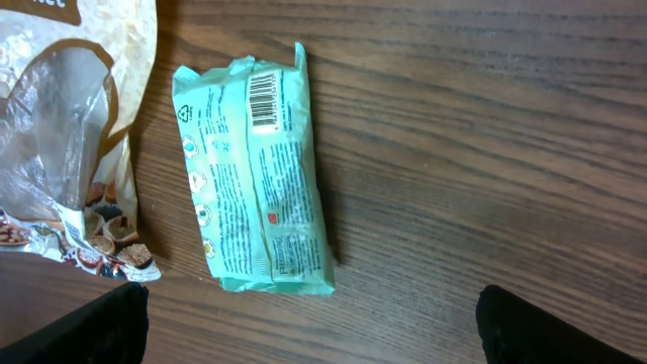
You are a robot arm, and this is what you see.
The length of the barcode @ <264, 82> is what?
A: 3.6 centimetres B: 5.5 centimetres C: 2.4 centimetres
C
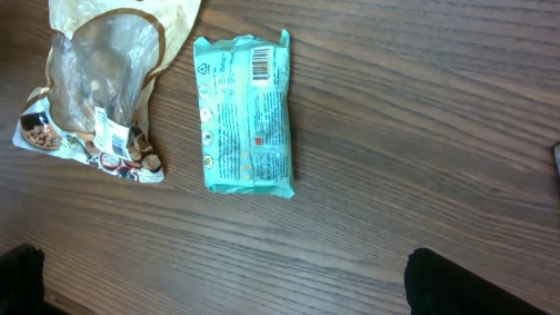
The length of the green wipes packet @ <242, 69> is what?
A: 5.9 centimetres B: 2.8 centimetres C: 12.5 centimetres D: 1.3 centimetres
C
